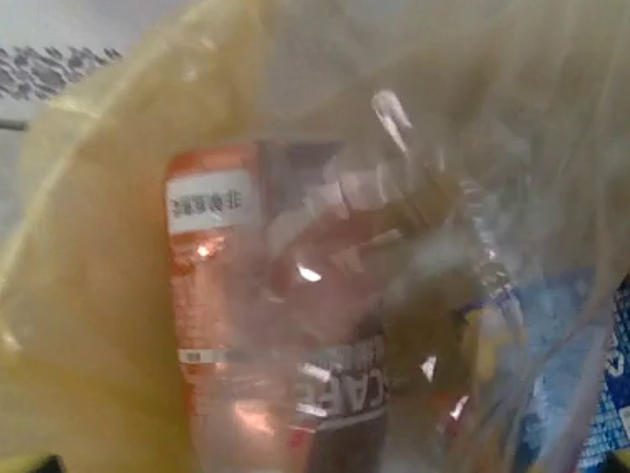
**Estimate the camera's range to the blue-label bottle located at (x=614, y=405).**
18 centimeters

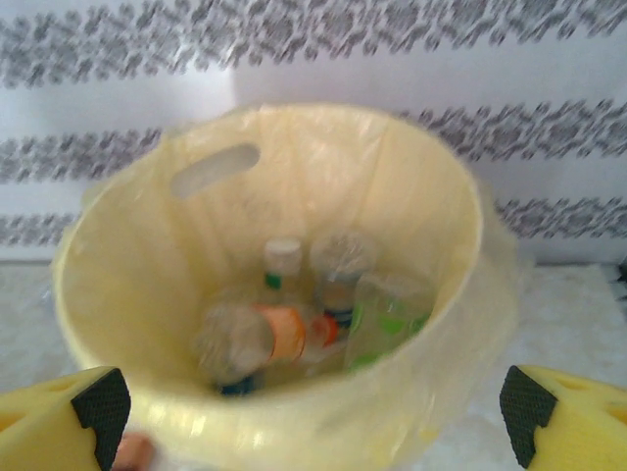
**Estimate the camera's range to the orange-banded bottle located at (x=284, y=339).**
33 centimeters

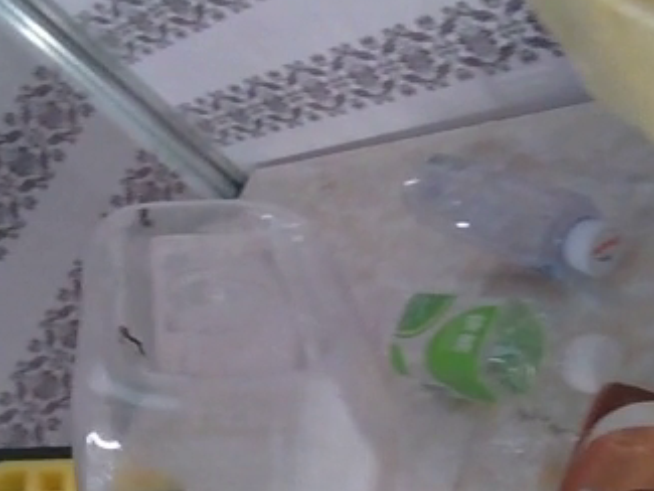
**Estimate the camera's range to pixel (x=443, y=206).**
58 centimeters

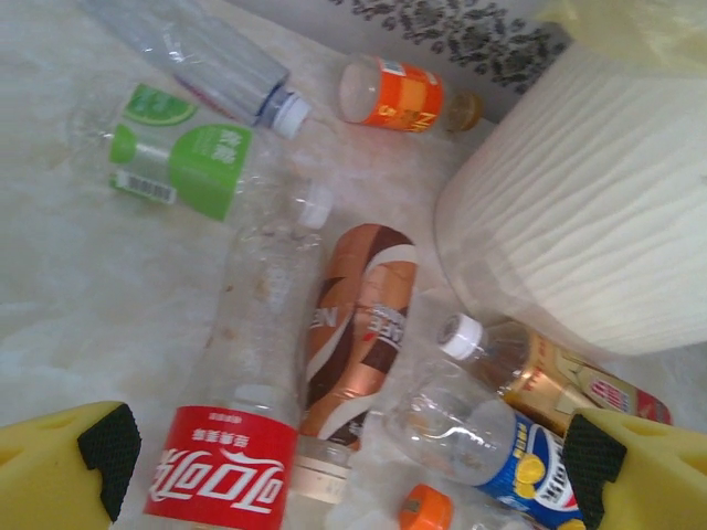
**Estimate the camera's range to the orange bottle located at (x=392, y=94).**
37 centimeters

